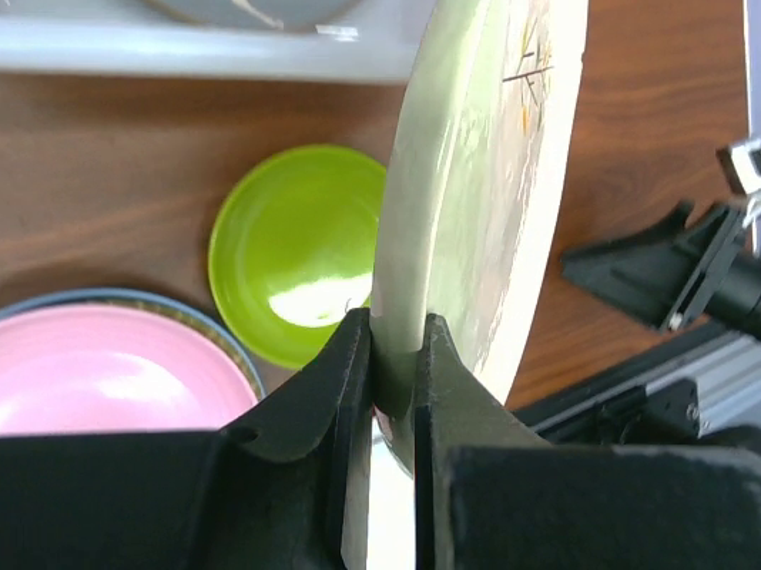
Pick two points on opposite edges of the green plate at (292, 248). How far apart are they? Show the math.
True size ≈ 14.2 cm
Edges: (278, 363), (305, 147)
Size in pixels = sqrt((305 - 278)^2 + (363 - 147)^2) = 218 px
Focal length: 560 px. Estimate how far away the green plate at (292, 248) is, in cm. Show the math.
Distance = focal length * true size / size in pixels = 560 * 14.2 / 218 = 36.5 cm
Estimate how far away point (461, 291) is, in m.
0.172
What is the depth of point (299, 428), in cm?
7.5
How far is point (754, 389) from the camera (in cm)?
66.6
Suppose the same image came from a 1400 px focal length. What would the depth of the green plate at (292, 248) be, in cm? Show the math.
Distance = focal length * true size / size in pixels = 1400 * 14.2 / 218 = 91.2 cm
